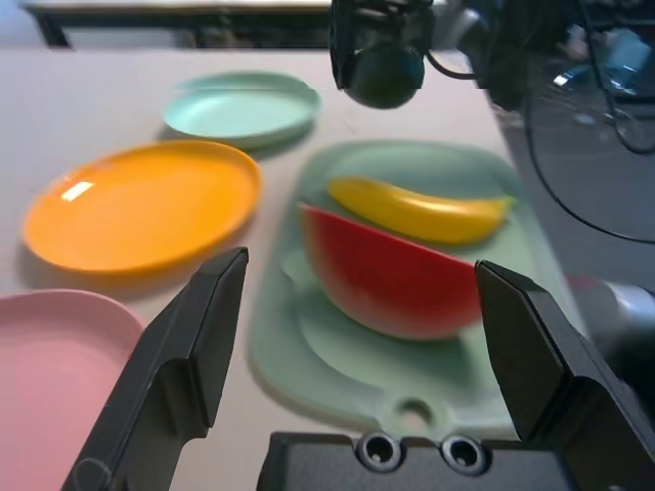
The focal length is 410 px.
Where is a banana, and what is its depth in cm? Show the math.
Location: (455, 222)
Opposite edges: (339, 202), (500, 223)
Size in pixels = √((500 − 339)² + (223 − 202)²) = 162 px
Actual size ≈ 13.7 cm
Depth = focal length × actual size / size in pixels = 410 × 13.7 / 162 = 34.7 cm
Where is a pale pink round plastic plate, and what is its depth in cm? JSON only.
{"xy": [67, 340], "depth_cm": 25.7}
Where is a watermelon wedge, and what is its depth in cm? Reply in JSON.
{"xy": [407, 291], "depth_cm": 23.0}
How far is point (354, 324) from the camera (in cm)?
26.4
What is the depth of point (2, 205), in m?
0.389
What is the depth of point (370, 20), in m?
0.319
